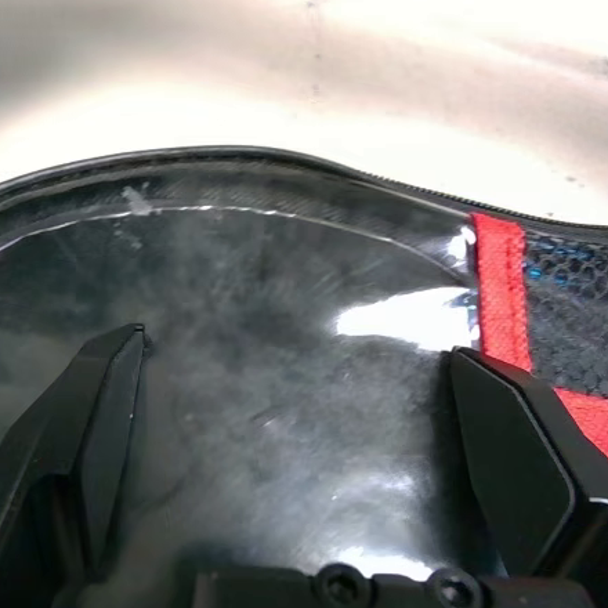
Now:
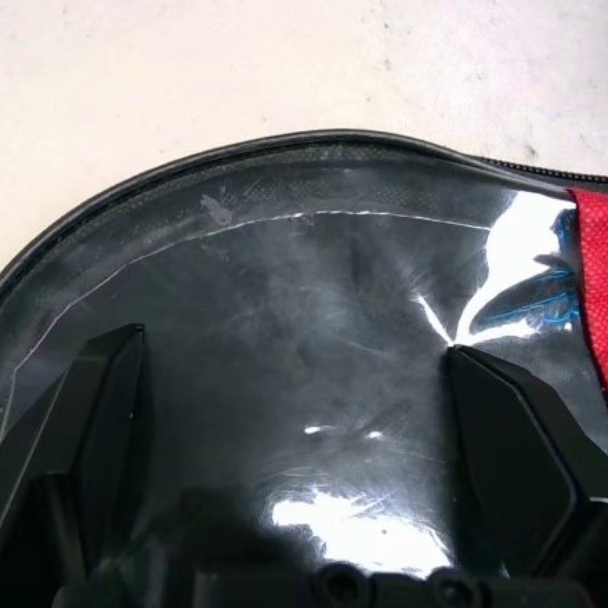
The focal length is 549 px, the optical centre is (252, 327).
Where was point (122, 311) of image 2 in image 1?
[20, 280]
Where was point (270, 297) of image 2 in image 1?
[175, 285]
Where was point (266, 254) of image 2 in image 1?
[176, 244]
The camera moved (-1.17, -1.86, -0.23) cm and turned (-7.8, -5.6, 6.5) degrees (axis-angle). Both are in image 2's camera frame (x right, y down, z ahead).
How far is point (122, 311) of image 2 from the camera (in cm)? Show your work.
Same point in image 1: (20, 280)
Lens distortion: small
Corrected for the turn = (20, 280) rotated by (7.8, 5.6, -6.5) degrees = (70, 230)
Shift in y = 230 - 311 = -81 px
Pixels from centre = 230 - 327 = -97 px
Depth = (focal length * move down - pixels from centre * move ahead) / shift = (549 * (-1.86) - (-97) * (-0.23)) / (-81) = (-1021.14 - 22.31) / (-81) = -1043.45 / (-81) = 12.9 cm
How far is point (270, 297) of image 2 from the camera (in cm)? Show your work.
Same point in image 1: (175, 285)
Lens distortion: small
Corrected for the turn = (175, 285) rotated by (7.8, 5.6, -6.5) degrees = (220, 216)
Shift in y = 216 - 297 = -81 px
Pixels from centre = 216 - 327 = -111 px
Depth = (focal length * move down - pixels from centre * move ahead) / shift = (549 * (-1.86) - (-111) * (-0.23)) / (-81) = (-1021.14 - 25.53) / (-81) = -1046.67 / (-81) = 12.9 cm
